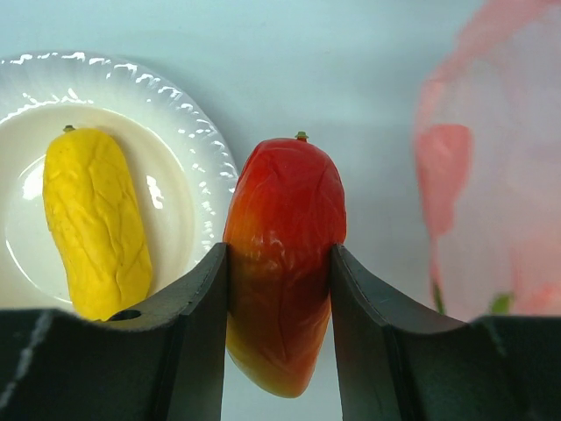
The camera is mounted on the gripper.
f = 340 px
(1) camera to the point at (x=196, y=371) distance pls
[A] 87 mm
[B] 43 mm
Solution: A
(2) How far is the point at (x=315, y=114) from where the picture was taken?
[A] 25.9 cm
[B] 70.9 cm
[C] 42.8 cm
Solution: A
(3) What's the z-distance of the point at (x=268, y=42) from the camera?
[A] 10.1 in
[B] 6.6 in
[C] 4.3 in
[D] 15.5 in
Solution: A
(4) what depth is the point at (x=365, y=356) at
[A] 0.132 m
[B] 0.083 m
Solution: B
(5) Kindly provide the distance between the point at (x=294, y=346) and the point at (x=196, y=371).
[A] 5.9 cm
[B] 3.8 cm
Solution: A
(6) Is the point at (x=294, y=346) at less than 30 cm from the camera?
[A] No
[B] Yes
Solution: B
